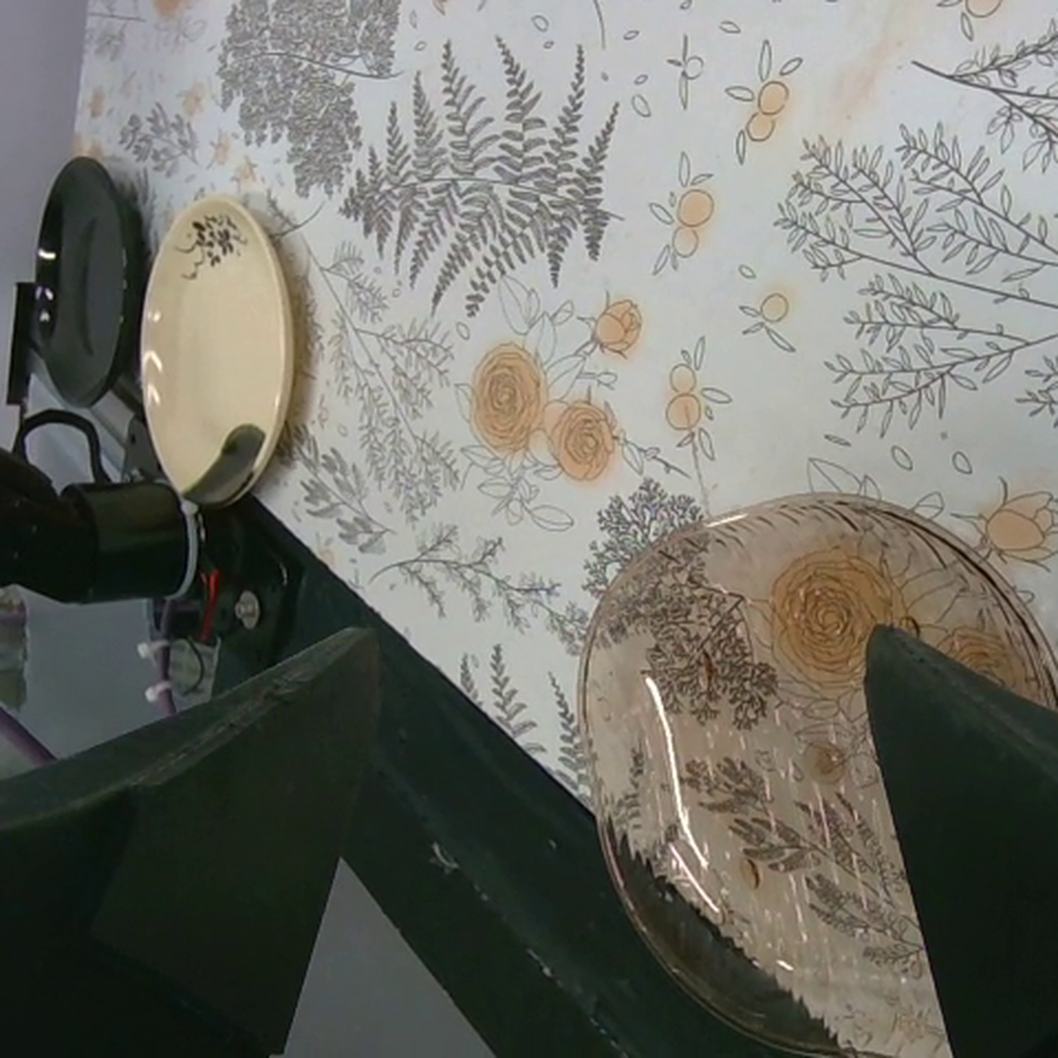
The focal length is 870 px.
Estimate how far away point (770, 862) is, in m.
0.255
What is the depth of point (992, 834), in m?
0.097
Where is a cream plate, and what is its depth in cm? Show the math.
Location: (219, 329)
Edge pixels: (218, 197), (218, 503)
Size in the image = 503 - 197 = 306 px
True size ≈ 14.9 cm
Depth = focal length · true size / size in the image = 870 · 14.9 / 306 = 42.4 cm
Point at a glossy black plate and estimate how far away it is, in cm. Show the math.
Location: (91, 270)
Edge pixels: (80, 406), (98, 164)
Size in the image = √((98 - 80)² + (406 - 164)²) = 243 px
True size ≈ 14.4 cm
Depth = focal length · true size / size in the image = 870 · 14.4 / 243 = 51.6 cm
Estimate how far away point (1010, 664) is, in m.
0.208
